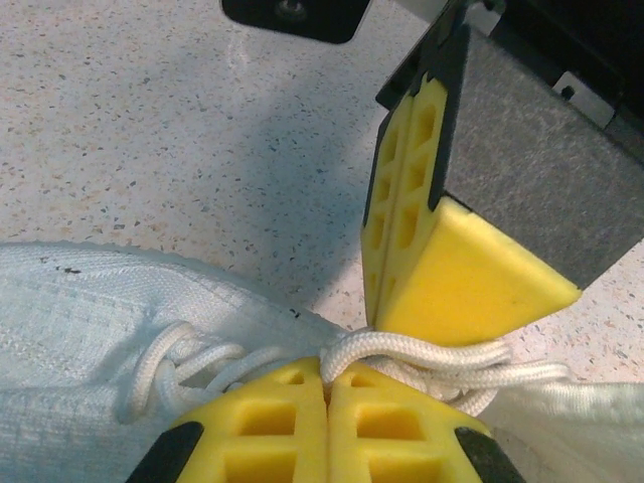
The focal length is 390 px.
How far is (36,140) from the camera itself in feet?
0.66

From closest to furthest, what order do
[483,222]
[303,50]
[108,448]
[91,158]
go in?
[483,222]
[108,448]
[91,158]
[303,50]

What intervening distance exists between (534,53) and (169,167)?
0.18 m

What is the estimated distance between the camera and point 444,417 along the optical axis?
66 millimetres

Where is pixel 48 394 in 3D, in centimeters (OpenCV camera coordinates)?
(-7.0, 3.9, 9.9)

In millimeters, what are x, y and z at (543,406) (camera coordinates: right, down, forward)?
(46, 35, 81)

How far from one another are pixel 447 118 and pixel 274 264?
0.12 metres

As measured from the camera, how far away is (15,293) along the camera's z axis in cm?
12.6

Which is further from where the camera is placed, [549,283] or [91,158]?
[91,158]

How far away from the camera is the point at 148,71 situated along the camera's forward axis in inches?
10.08

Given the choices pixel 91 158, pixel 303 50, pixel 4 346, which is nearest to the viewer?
pixel 4 346

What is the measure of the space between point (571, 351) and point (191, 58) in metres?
0.30

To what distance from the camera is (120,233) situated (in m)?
0.18

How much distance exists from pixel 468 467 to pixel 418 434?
0.01m

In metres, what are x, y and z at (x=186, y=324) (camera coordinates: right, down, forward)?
(-0.042, 0.026, 0.122)

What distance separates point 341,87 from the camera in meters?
0.30

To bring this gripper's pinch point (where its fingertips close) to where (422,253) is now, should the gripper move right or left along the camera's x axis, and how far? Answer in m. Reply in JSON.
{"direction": "right", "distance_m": 0.018}

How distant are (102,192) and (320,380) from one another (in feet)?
0.53

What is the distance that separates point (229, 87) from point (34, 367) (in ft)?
0.69

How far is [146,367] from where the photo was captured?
110 millimetres

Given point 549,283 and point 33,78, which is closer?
point 549,283

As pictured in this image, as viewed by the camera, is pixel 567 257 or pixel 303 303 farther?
pixel 303 303

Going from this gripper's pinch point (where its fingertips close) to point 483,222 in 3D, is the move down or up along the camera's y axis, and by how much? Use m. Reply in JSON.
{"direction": "up", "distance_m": 0.038}

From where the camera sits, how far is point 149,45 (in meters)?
0.28

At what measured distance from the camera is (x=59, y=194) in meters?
0.18

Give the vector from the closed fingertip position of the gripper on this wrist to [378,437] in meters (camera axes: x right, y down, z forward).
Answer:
(0.009, 0.003, -0.020)

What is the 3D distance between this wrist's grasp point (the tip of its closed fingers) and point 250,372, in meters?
0.03
